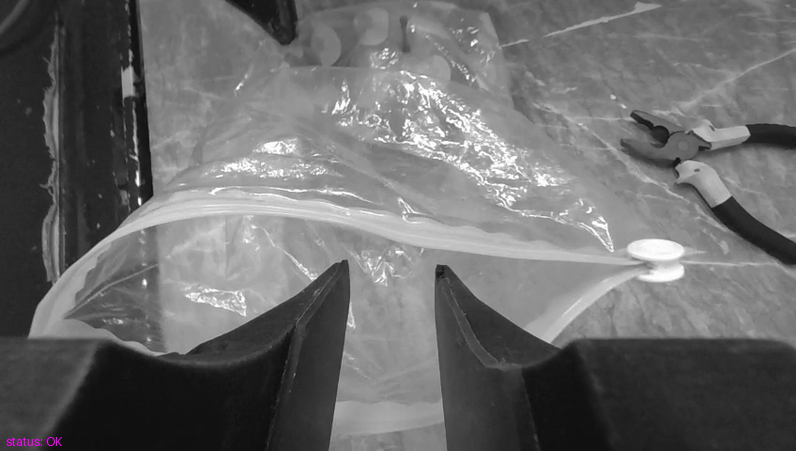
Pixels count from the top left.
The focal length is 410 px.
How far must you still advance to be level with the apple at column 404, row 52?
6 inches
